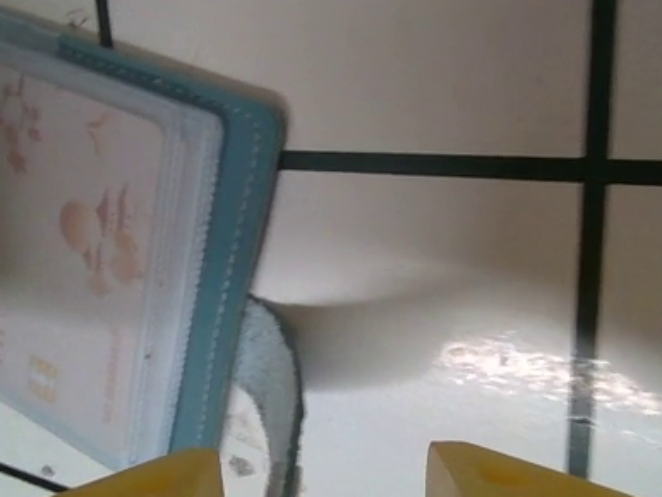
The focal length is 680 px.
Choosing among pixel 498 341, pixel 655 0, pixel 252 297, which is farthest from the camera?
pixel 252 297

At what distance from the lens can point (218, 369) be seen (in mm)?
151

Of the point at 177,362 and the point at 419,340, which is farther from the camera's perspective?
the point at 177,362

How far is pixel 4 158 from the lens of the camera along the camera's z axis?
16.1 centimetres

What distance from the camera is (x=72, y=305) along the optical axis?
16.4 centimetres

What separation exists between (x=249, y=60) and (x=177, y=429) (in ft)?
0.291

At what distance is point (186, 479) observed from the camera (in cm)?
7.9

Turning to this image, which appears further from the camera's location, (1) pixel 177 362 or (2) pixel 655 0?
(1) pixel 177 362

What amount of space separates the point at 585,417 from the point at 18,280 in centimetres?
13.6

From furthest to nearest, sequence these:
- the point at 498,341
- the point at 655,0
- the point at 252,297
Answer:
the point at 252,297
the point at 498,341
the point at 655,0

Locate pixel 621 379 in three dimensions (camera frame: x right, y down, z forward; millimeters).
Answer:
(49, 22, 115)

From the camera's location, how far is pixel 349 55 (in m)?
0.120

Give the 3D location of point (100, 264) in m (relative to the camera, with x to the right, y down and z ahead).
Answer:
(-0.053, 0.004, 0.154)

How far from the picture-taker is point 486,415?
12.8 cm

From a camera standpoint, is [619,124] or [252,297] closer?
[619,124]

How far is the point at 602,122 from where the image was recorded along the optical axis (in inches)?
4.14

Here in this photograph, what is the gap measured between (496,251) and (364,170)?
2.8 cm

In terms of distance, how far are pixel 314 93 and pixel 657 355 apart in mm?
74

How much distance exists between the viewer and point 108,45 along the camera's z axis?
14.4 cm

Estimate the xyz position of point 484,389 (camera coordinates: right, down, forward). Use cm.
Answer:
(2.8, 2.6, 12.7)

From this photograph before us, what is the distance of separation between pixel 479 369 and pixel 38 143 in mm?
109

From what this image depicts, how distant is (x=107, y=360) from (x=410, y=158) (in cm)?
9.4

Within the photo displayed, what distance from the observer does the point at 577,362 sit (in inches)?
4.63
